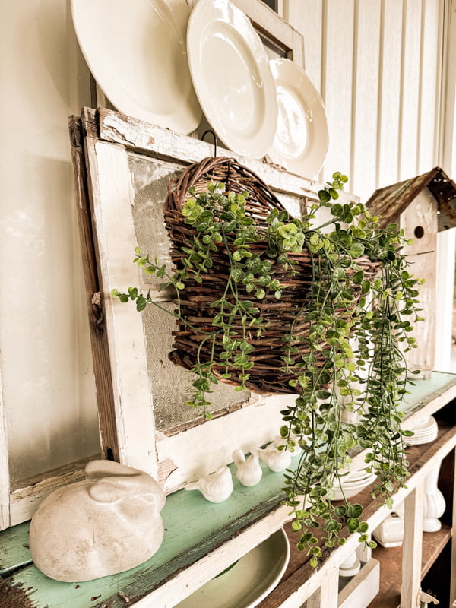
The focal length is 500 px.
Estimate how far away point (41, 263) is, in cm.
74.0
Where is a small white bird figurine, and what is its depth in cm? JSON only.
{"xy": [214, 485], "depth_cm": 73.2}
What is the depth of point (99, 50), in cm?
73.0
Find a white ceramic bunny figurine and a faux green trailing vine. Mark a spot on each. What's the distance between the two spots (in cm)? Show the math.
White ceramic bunny figurine: pixel (98, 524), depth ≈ 57.2 cm
Faux green trailing vine: pixel (330, 340), depth ≈ 60.0 cm
Difference in the image plane ≈ 34.5 cm
Depth difference = 60.0 − 57.2 = 2.8 cm
Total distance = √(difference in the image plane² + depth difference²) = √(34.5² + 2.8²) = 34.6 cm
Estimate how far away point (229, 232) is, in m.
0.590
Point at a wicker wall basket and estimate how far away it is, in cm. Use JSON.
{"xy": [219, 277], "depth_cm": 61.7}
